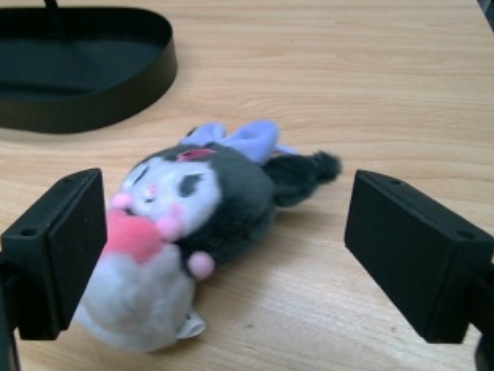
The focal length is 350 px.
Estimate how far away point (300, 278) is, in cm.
15.9
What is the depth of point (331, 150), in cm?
21.2
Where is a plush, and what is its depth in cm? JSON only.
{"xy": [201, 198], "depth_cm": 13.9}
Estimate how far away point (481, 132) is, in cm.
20.7
